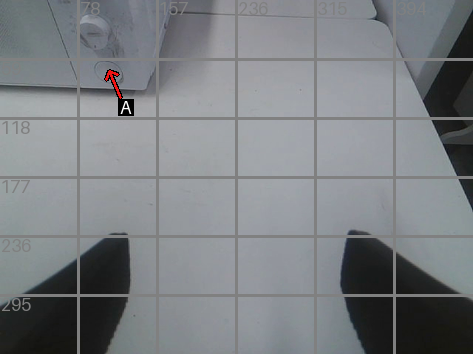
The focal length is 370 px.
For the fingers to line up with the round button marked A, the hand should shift 159 millimeters left.
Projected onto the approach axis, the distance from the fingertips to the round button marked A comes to 404 millimeters.
